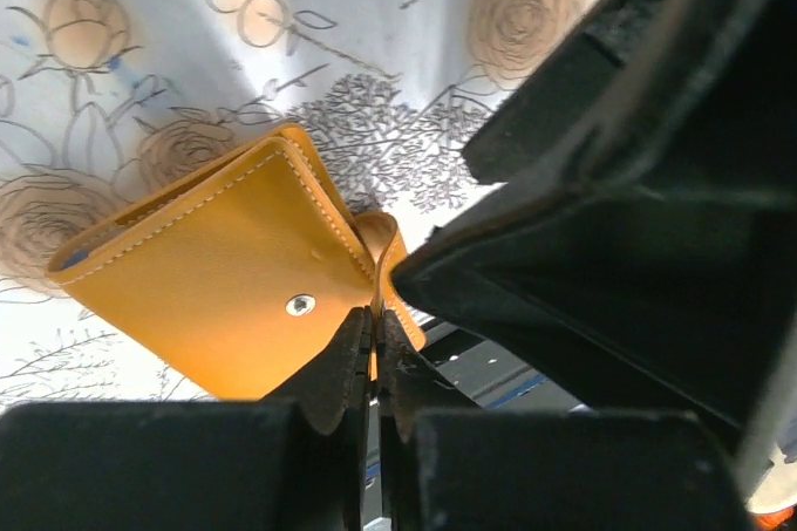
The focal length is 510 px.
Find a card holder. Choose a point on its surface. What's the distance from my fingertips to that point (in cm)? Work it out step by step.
Where the fingertips would meet: at (372, 318), depth: about 14.9 cm
Card holder: at (226, 270), depth: about 13.8 cm
Ahead = object depth - fingertip depth = 13.8 - 14.9 = -1.1 cm
Right of the fingertips: about -4.0 cm
Down from the fingertips: about -1.5 cm
Total distance = sqrt(ahead^2 + right^2 + down^2) = sqrt((-1.1)^2 + (-4.0)^2 + (-1.5)^2) = 4.4 cm
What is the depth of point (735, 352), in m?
0.074
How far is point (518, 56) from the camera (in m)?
0.155
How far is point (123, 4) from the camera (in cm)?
11.0
